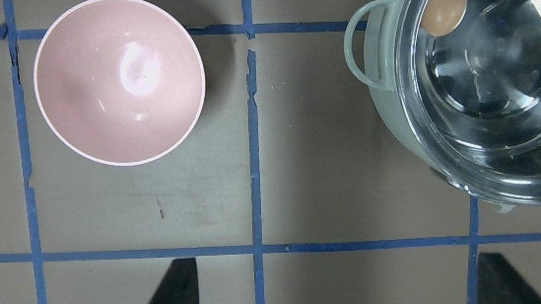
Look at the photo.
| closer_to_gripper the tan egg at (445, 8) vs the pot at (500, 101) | the tan egg |
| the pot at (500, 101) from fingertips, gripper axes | right: 18.2 cm, up: 2.7 cm and forward: 29.2 cm |
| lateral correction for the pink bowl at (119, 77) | left |
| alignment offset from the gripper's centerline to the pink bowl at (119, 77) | left: 19.5 cm and up: 4.9 cm |
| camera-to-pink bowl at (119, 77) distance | 46.0 cm |
